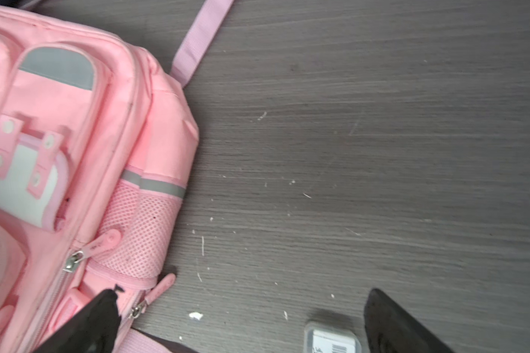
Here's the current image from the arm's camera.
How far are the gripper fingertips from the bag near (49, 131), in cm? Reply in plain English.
The distance separating the bag near (49, 131) from the fingertips is 23.1 cm.

